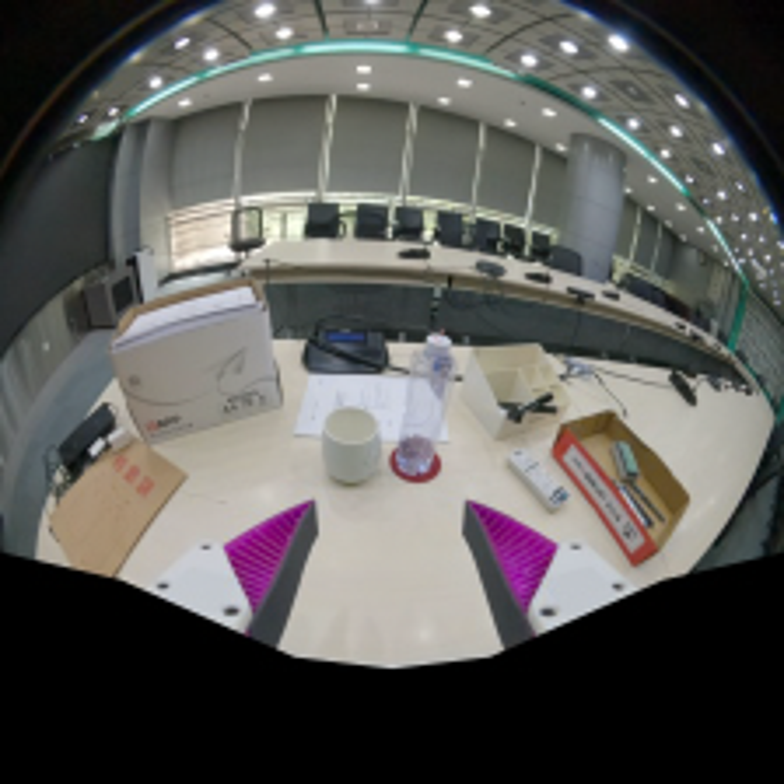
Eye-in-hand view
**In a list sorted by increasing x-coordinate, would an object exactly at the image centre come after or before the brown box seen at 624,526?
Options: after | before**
before

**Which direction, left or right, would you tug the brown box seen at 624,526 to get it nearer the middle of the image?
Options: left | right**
left

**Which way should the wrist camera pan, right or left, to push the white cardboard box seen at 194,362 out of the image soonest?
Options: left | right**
right

